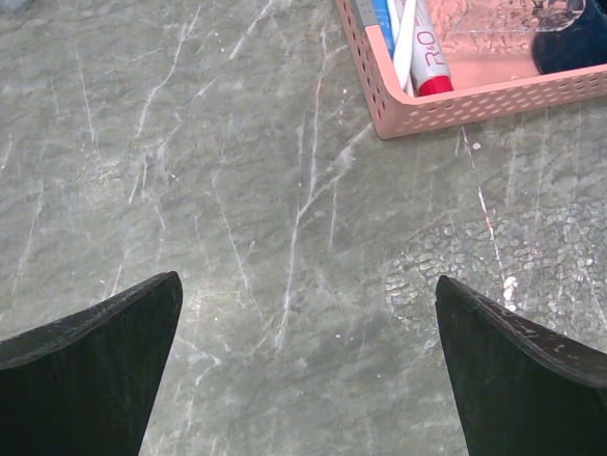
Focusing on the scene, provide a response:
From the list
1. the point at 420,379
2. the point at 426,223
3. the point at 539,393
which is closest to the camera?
the point at 539,393

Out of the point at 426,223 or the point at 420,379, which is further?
the point at 426,223

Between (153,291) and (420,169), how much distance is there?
30.4 cm

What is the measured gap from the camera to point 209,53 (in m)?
0.389

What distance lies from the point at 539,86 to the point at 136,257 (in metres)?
0.333

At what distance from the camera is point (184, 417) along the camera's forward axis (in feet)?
1.078

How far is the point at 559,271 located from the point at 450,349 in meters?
0.309

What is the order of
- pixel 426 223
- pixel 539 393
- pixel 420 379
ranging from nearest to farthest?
pixel 539 393 < pixel 420 379 < pixel 426 223

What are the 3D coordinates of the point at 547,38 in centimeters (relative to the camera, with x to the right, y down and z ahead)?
(22.1, -17.1, 39.3)

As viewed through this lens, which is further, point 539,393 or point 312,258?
point 312,258

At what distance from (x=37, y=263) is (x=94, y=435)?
28.8 centimetres

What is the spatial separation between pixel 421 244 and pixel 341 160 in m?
0.098

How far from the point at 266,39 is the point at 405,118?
15.1 cm

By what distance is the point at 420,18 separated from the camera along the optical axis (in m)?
0.386

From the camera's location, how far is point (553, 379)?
7.1cm

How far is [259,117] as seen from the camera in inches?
15.03

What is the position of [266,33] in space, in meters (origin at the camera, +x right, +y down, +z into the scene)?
(-0.033, -0.172, 0.399)

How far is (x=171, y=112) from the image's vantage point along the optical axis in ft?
1.231

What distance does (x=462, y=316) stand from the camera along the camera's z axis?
4.71 inches

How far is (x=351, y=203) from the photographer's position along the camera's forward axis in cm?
37.4

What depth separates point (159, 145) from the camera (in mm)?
368

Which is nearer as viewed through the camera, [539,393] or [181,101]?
[539,393]

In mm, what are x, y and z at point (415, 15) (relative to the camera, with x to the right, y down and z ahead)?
(98, -185, 385)
